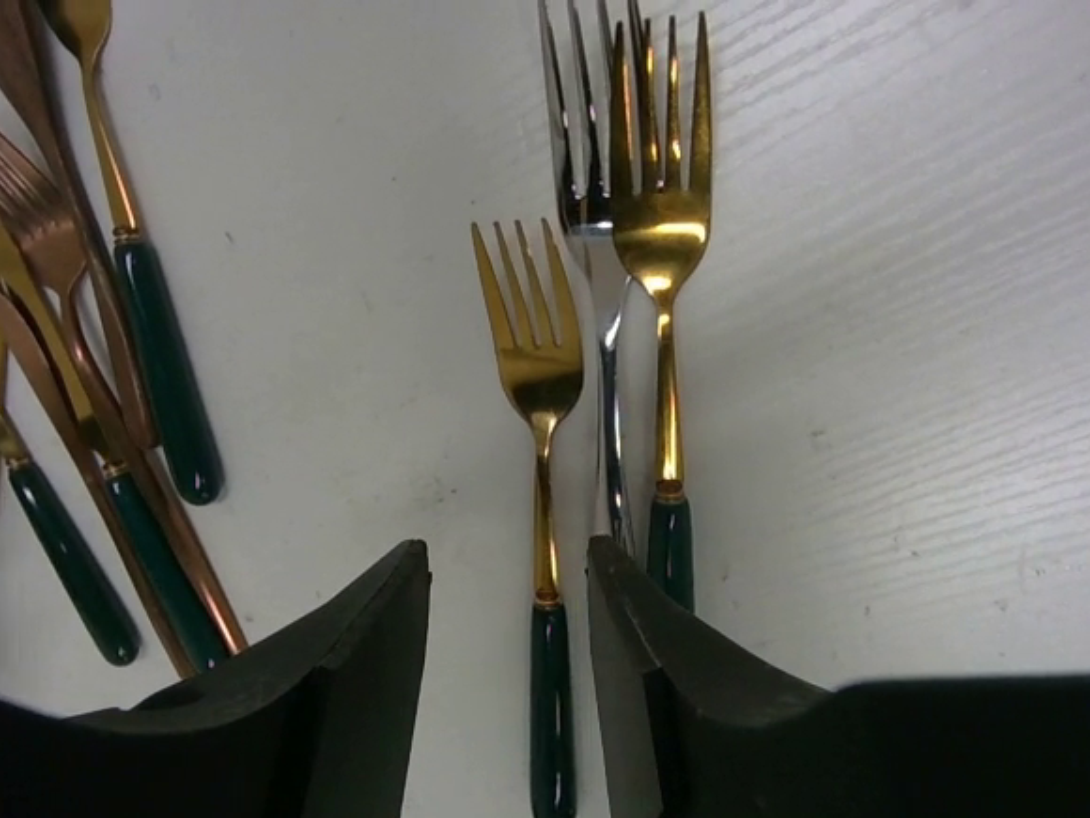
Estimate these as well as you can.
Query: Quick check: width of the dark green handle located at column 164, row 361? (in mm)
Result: 15 mm.
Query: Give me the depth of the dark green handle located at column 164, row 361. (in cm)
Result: 22.8 cm.
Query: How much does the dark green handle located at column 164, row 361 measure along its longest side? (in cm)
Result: 8.4 cm.
